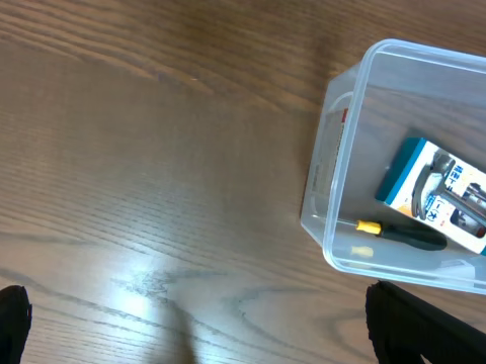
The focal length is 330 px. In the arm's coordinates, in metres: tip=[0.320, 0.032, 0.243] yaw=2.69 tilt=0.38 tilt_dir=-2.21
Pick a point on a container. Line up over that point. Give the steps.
Container: pixel (441, 95)
Going straight down, the gripper lands at: (189, 194)
Gap right in the image: about 0.268 m
Gap up in the image: about 0.109 m
Image right, in the arm's axes = (cos(yaw), sin(yaw)) = (cos(2.69), sin(2.69)) = (-0.900, 0.436)
Image up, in the arm's axes = (-sin(yaw), cos(yaw)) = (-0.436, -0.900)
Move = gap right * image right + gap up * image up = 0.268 * (-0.900, 0.436) + 0.109 * (-0.436, -0.900) = (-0.289, 0.019) m
Target = tip + move = (0.320, 0.032) + (-0.289, 0.019) = (0.031, 0.051) m
Distance to move = sqrt((-0.289)^2 + 0.019^2) = 0.290 m
Lined up before the move (within 0.02 m)? 0.290 >= 0.02, so no
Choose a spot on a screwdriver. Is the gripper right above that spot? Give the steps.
Screwdriver: pixel (419, 237)
Going straight down, the gripper lands at: (189, 194)
Gap right in the image: about 0.250 m
Gap up in the image: about -0.044 m
Image right, in the arm's axes = (cos(yaw), sin(yaw)) = (cos(2.69), sin(2.69)) = (-0.900, 0.436)
Image up, in the arm's axes = (-sin(yaw), cos(yaw)) = (-0.436, -0.900)
Move = gap right * image right + gap up * image up = 0.250 * (-0.900, 0.436) + (-0.044) * (-0.436, -0.900) = (-0.206, 0.149) m
Target = tip + move = (0.320, 0.032) + (-0.206, 0.149) = (0.114, 0.181) m
Distance to move = sqrt((-0.206)^2 + 0.149^2) = 0.254 m
Lined up (within 0.02 m)? 0.254 >= 0.02, so no
